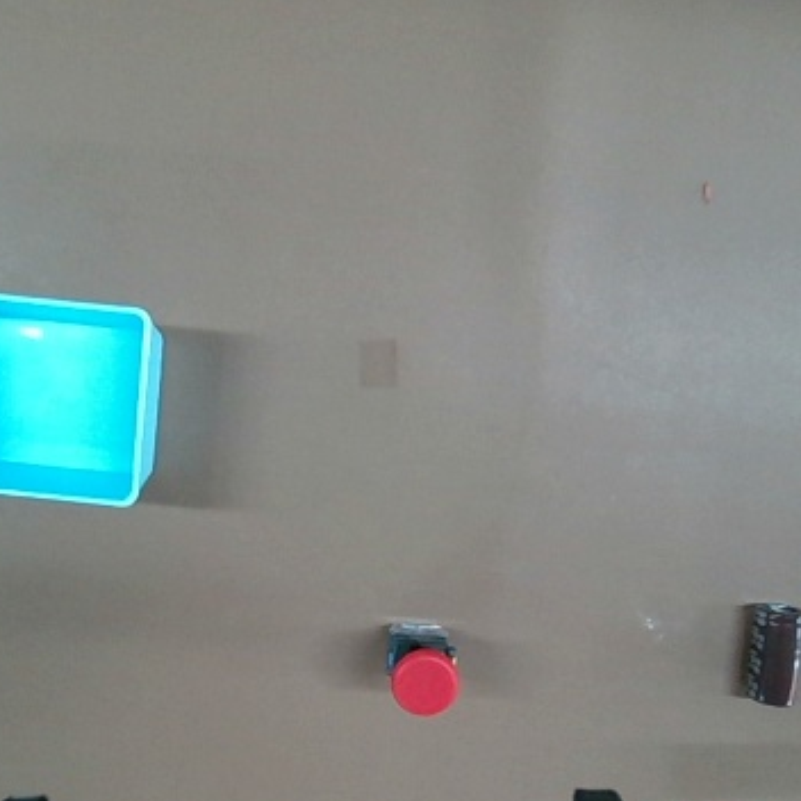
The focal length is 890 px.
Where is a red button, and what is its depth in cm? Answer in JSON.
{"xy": [424, 676], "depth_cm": 50.1}
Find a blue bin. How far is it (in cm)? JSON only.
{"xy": [26, 397], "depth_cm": 54.7}
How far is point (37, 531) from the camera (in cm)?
55.5
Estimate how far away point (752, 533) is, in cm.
57.5
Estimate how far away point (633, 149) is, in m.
0.543
